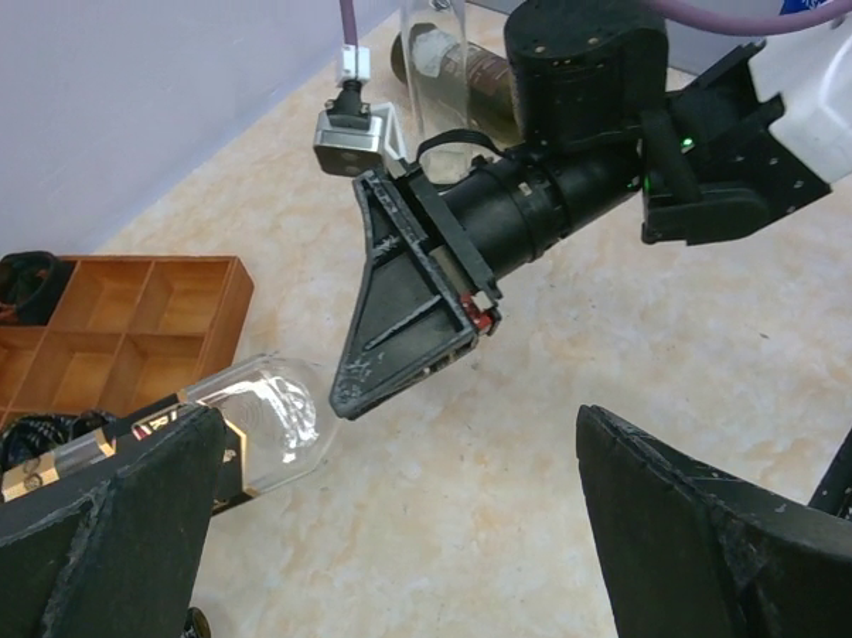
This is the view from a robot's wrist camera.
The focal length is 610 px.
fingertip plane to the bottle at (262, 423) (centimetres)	7.6
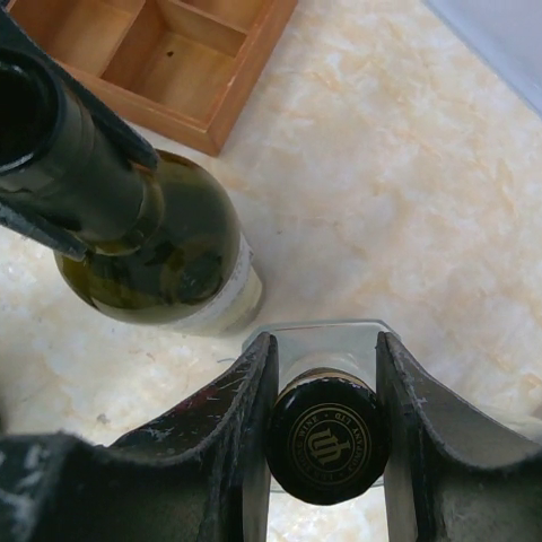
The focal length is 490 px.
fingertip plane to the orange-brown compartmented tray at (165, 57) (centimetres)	32.5
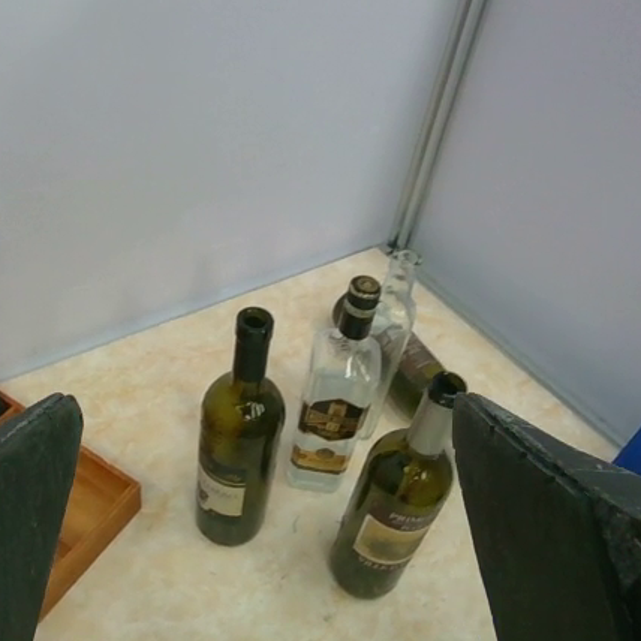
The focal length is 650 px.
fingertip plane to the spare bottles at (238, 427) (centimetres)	20.2
